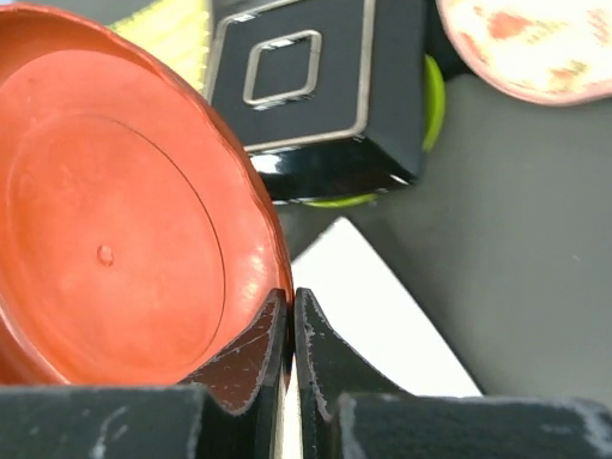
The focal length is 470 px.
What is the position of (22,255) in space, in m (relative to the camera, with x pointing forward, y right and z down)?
(0.197, -0.121, 0.011)

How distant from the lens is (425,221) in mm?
330

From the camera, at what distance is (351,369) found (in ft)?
0.27

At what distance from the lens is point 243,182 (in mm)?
142

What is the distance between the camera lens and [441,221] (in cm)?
32.5

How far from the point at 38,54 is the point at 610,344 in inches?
12.36

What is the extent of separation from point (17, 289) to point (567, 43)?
1.012 feet

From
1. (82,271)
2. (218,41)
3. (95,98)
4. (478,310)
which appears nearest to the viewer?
(95,98)

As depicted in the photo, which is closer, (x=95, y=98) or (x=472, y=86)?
(x=95, y=98)

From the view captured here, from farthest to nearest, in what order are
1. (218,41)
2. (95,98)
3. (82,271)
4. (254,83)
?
1. (218,41)
2. (254,83)
3. (82,271)
4. (95,98)

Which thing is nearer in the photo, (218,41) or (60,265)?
(60,265)

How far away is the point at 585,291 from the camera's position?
278 millimetres

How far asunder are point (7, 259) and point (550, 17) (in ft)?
0.99

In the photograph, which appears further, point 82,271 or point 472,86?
point 472,86

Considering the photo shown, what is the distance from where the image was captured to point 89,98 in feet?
0.52

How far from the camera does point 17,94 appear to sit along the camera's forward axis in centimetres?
16.9

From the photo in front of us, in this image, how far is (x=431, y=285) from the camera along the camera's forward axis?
1.048 ft

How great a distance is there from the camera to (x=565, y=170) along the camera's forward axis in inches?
11.63

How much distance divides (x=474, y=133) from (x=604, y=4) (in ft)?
0.34

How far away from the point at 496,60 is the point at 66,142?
242 mm

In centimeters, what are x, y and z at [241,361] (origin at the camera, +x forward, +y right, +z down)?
(8.7, -1.2, 2.5)

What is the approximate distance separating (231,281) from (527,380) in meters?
0.22

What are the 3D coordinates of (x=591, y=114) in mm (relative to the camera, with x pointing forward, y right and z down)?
(295, 180, -73)
